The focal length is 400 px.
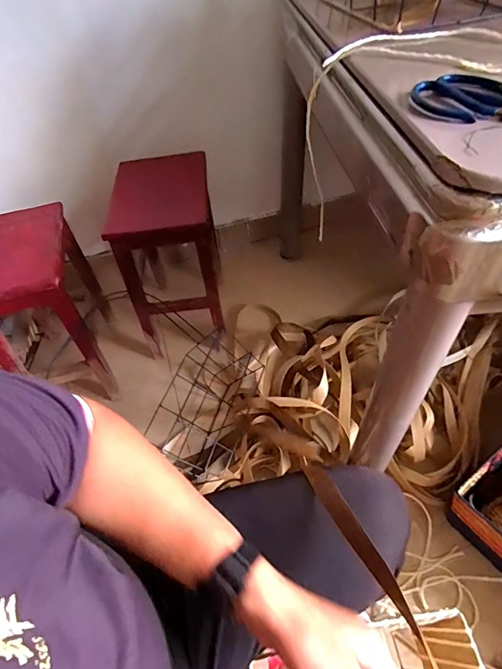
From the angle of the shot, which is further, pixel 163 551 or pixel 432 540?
pixel 432 540

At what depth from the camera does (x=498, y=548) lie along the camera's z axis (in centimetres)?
76.8

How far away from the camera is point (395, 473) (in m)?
0.908

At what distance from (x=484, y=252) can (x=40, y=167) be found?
1.428 metres

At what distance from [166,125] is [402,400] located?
1.065m

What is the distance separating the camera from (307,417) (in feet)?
3.317

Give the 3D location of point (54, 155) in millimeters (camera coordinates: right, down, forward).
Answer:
(-669, -609, 1277)

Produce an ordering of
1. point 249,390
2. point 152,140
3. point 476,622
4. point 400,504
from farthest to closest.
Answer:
point 152,140 → point 249,390 → point 476,622 → point 400,504

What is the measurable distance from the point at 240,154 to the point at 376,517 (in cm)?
122.8

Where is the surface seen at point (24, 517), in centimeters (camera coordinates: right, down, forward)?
(-12.9, 10.4, 21.7)

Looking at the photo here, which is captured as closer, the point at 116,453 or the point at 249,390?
the point at 116,453

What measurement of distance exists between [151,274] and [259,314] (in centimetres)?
41.2

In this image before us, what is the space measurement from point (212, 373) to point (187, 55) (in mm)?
897

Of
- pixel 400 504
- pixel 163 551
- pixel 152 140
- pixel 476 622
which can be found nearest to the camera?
pixel 163 551

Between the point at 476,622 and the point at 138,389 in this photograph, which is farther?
the point at 138,389

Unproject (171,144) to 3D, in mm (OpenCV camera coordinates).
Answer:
(-261, -619, 1249)

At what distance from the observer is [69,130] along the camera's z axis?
1182 millimetres

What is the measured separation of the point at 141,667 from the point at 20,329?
3.207 feet

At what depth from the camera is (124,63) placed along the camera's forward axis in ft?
3.331

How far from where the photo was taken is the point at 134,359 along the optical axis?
1.195m

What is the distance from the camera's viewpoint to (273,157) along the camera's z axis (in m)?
1.379

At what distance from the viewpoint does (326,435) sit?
1013 mm

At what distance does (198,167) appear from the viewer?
1.128 metres
